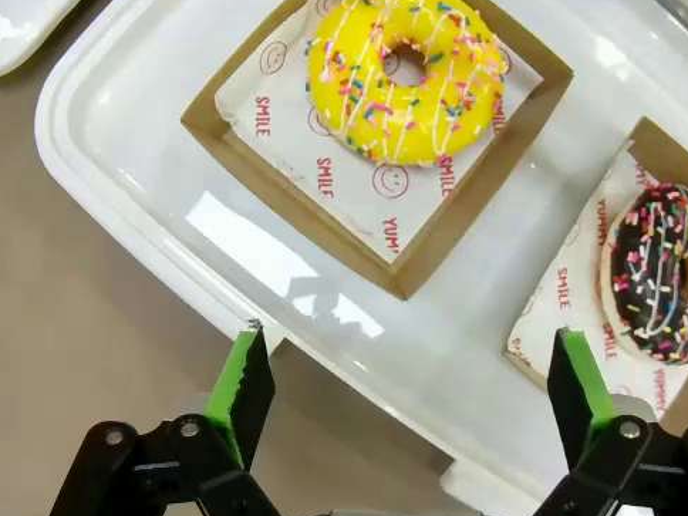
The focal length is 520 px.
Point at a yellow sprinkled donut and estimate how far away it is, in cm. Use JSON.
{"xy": [393, 122], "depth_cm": 22.4}
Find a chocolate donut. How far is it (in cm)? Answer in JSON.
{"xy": [674, 260], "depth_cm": 22.4}
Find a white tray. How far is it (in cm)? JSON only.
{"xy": [424, 354], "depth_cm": 23.8}
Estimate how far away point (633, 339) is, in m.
0.224
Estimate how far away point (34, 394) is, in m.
0.220
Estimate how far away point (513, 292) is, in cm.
25.0
